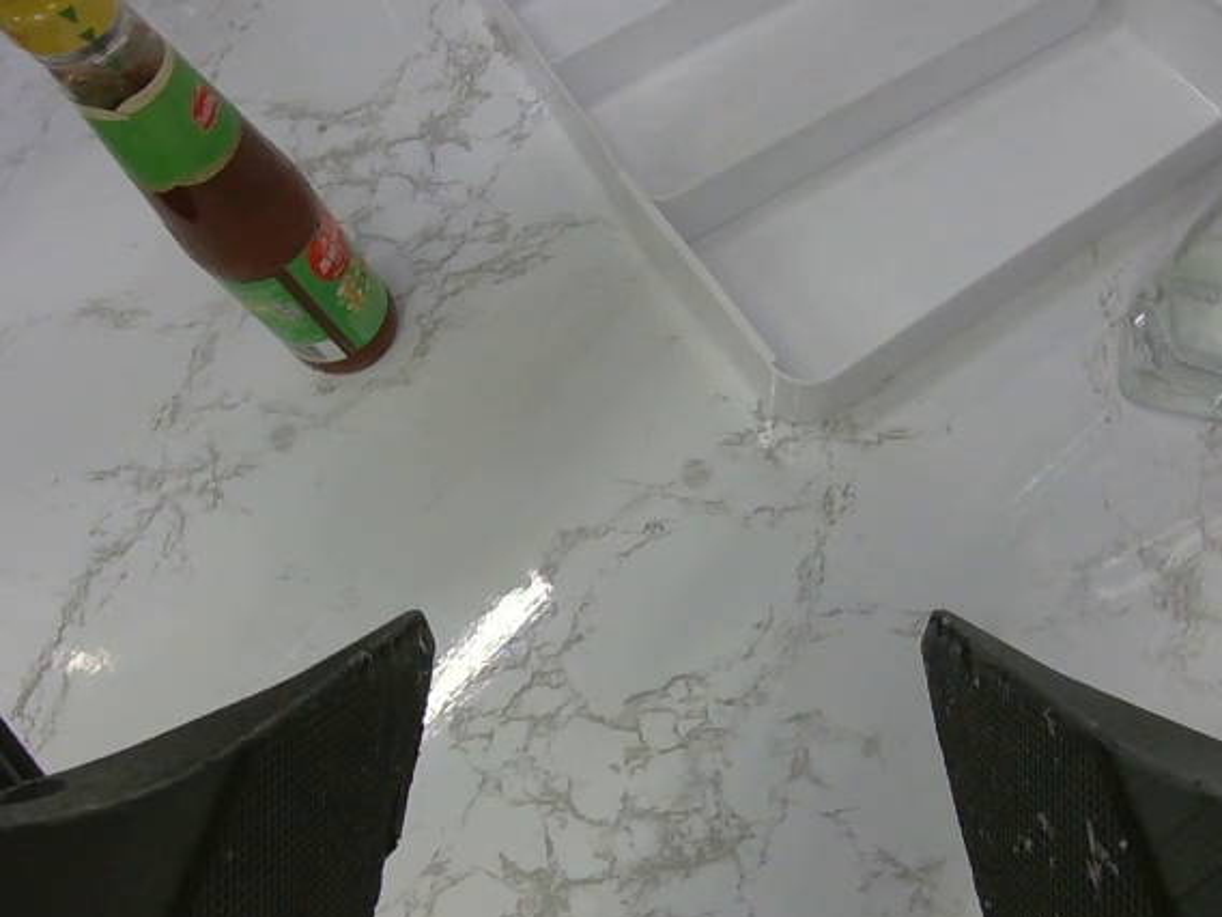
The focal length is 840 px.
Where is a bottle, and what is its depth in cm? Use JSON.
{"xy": [242, 209], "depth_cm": 29.6}
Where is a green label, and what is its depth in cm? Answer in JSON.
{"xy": [175, 134], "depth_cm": 26.5}
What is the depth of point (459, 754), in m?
0.341
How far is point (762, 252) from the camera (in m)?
0.394
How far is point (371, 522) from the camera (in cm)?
37.4
